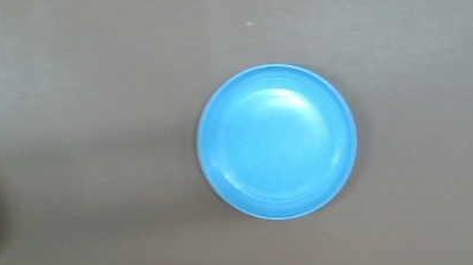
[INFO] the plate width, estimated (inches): 7.8
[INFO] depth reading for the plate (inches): 22.5
